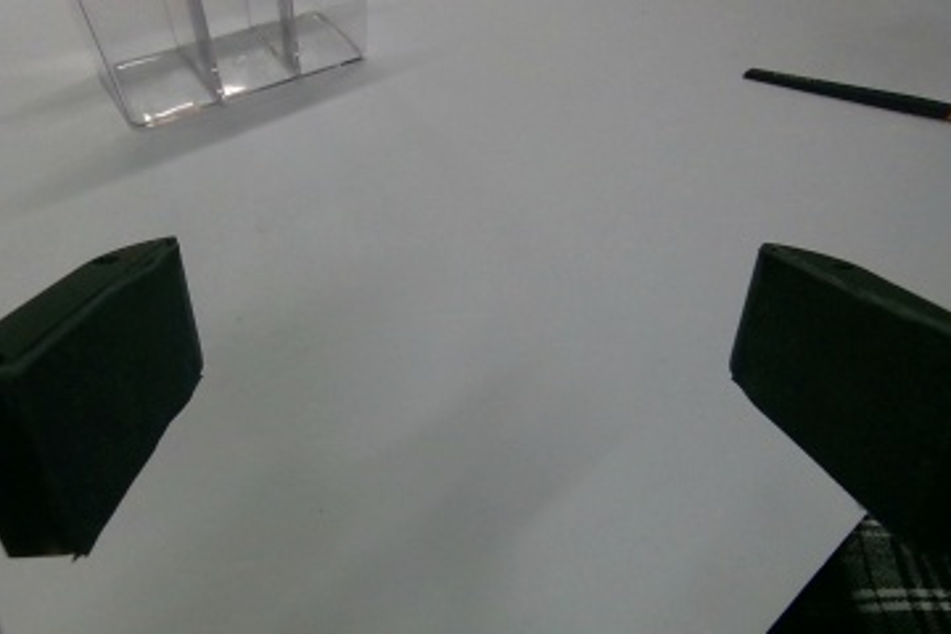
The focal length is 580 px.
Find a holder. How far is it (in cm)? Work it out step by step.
Location: (225, 54)
Endpoints: (99, 63), (344, 63)
Span in pixels = 344 - 99 = 245 px
Actual span: about 11.6 cm
Distance = focal length * actual span / span in pixels = 580 * 11.6 / 245 = 27.5 cm
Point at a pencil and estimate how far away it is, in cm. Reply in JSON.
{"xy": [867, 99], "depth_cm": 31.9}
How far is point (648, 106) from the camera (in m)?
0.303
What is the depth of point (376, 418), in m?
0.186
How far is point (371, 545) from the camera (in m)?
0.162
